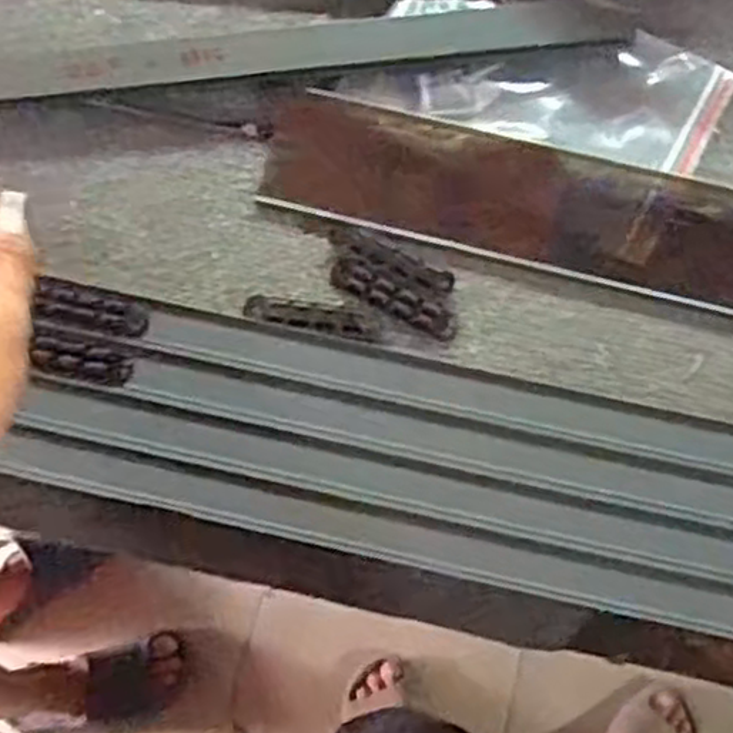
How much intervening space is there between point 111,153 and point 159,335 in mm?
129

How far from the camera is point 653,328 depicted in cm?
55.7

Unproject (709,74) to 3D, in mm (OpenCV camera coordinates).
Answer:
(210, -178, 580)

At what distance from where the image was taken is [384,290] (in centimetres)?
58.9

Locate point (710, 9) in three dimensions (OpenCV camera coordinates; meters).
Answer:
(0.214, -0.222, 0.588)

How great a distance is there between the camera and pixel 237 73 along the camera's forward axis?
0.64 meters

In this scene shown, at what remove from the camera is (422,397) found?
582 millimetres

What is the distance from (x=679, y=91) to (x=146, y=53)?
13.08 inches

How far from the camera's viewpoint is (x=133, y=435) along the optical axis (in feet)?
1.92

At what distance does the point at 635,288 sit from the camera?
566 mm

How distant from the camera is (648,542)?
542 millimetres

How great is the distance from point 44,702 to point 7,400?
48.75 inches

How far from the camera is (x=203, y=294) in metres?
0.61

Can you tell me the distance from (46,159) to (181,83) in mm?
93

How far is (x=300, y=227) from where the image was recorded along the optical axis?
1.992 ft

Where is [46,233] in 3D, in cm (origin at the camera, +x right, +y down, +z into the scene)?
(-18.5, -8.1, 62.9)

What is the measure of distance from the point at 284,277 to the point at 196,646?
1094mm

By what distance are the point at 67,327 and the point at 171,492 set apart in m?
0.11
